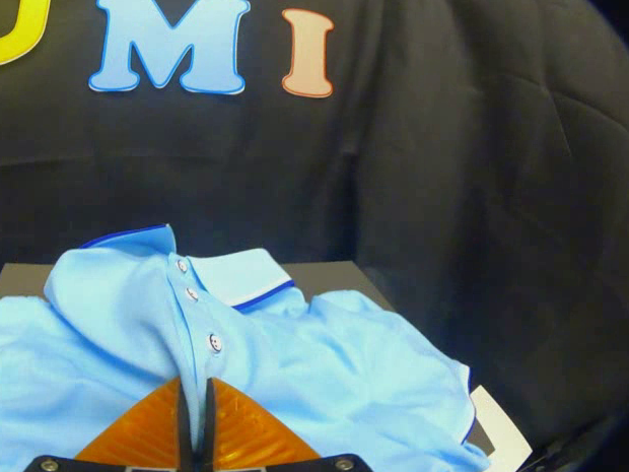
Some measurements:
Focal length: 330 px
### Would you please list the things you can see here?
Blue shirt, colourful letters, black cloth, orange gripper fingers, dark surface

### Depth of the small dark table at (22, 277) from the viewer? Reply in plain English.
About 0.204 metres.

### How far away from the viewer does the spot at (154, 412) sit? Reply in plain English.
0.098 metres from the camera.

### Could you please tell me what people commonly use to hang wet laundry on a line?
Clothes pegs

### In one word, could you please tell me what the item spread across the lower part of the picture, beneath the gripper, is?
Shirt

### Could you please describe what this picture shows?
A gripper with orange fingers is at a light blue collared shirt lying on a dark surface, in front of a black cloth with colourful letters on it.

